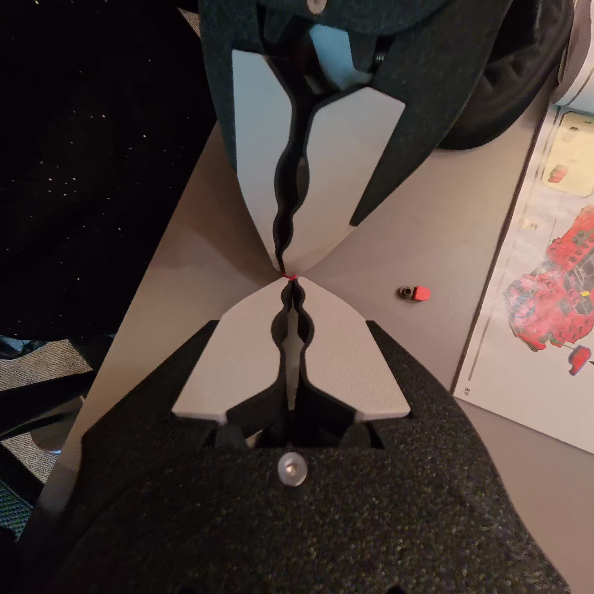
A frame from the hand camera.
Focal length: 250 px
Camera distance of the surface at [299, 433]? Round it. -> 6 inches
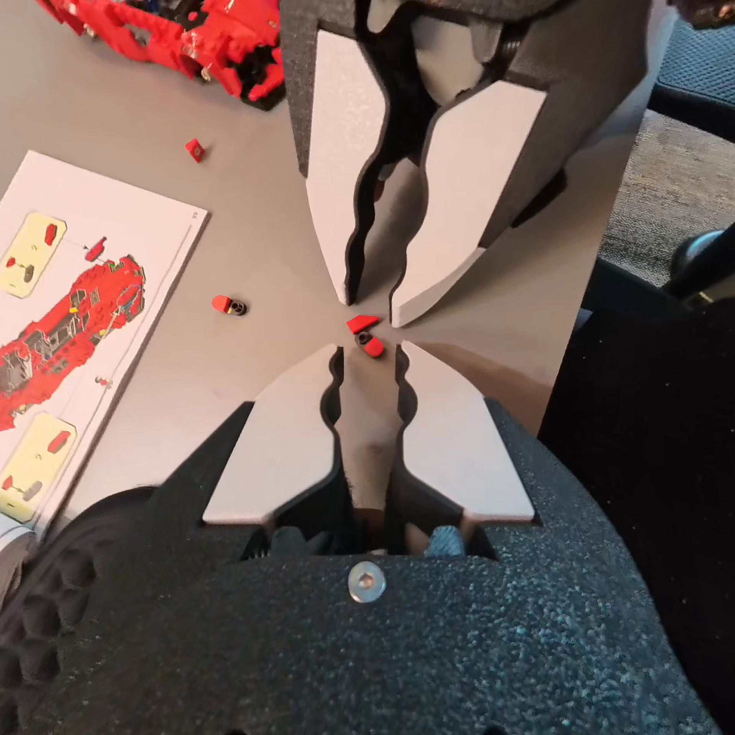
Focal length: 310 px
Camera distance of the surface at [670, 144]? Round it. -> 35 inches
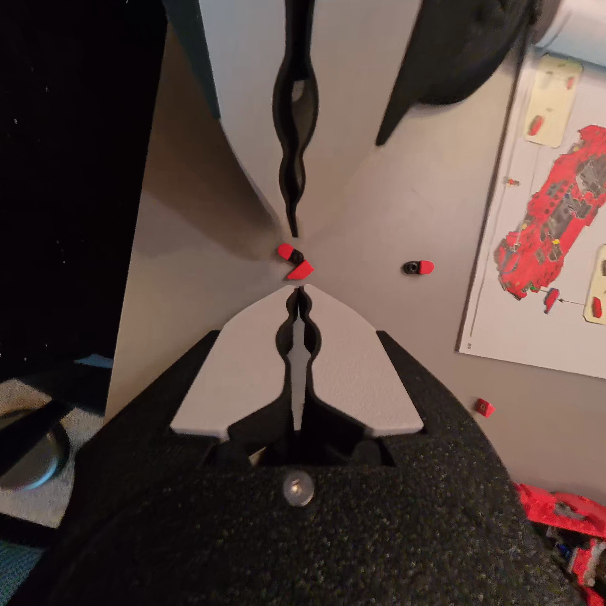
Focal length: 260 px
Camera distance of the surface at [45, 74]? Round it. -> 6 inches
